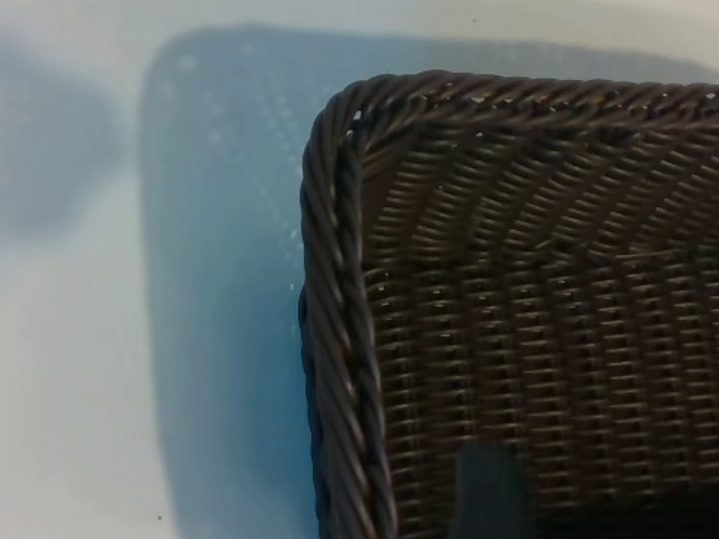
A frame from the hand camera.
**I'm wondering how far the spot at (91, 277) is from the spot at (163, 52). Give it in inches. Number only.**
2.4

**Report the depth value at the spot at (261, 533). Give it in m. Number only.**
0.198

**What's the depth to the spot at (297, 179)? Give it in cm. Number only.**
21.2

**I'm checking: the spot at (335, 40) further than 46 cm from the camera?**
No.

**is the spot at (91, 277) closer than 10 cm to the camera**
No.

